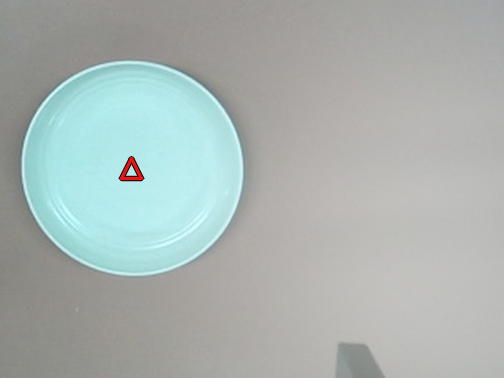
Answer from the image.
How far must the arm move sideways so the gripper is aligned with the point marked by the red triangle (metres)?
left by 0.052

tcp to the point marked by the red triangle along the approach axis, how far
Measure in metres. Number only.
0.403

